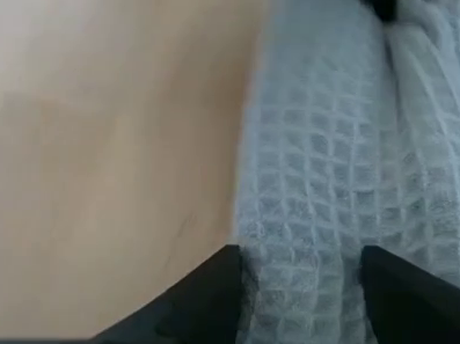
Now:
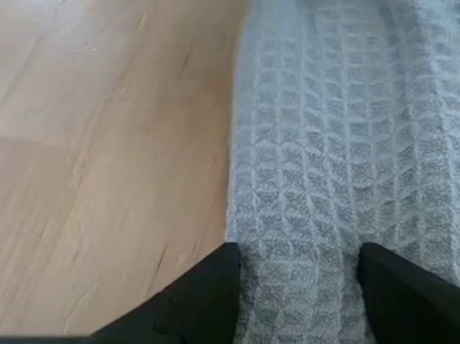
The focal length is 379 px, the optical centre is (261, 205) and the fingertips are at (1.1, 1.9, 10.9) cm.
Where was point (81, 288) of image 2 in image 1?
[93, 281]
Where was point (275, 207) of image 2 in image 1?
[277, 213]
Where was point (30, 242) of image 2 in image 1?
[43, 235]
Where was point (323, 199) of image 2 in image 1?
[325, 206]
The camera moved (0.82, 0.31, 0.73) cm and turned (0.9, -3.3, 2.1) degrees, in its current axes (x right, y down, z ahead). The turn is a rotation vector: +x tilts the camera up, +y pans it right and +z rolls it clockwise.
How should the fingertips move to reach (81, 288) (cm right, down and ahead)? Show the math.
In image 1: (93, 281)
Lens distortion: small
Corrected for the turn = (93, 281) rotated by (-0.9, 3.3, -2.1) degrees = (121, 291)
Disparity in x = 121 - 81 = 40 px
Pixels from centre = 121 - 261 = -140 px
Depth = (focal length × move right - pixels from centre × move ahead) / disparity = (379 × 0.82 - (-140) × 0.73) / 40 = (310.78 - (-102.2)) / 40 = 412.98 / 40 = 10.3 cm
Right of the camera = (x - centre x) × depth / focal length = (81 - 261) × 10.3 / 379 = -4.9 cm
Down from the camera = (y - centre y) × depth / focal length = (288 - 205) × 10.3 / 379 = 2.3 cm
From the fingertips = (right, down, depth) - fingertips = (-4.9, 2.3, 10.3) - (1.1, 1.9, 10.9) = (-6.0, 0.4, -0.6) cm
Is that point where the fingertips would close? no
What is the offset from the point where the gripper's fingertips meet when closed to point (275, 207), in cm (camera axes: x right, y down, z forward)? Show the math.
In image 1: (277, 213)
Lens distortion: small
Corrected for the turn = (277, 213) rotated by (-0.9, 3.3, -2.1) degrees = (299, 218)
Disparity in x = 299 - 275 = 24 px
Pixels from centre = 299 - 261 = 38 px
Depth = (focal length × move right - pixels from centre × move ahead) / disparity = (379 × 0.82 - 38 × 0.73) / 24 = (310.78 - 27.74) / 24 = 283.04 / 24 = 11.8 cm
Right of the camera = (x - centre x) × depth / focal length = (275 - 261) × 11.8 / 379 = 0.4 cm
Down from the camera = (y - centre y) × depth / focal length = (207 - 205) × 11.8 / 379 = 0.1 cm
From the fingertips = (right, down, depth) - fingertips = (0.4, 0.1, 11.8) - (1.1, 1.9, 10.9) = (-0.7, -1.8, 0.9) cm
Is that point where the fingertips would close? maybe
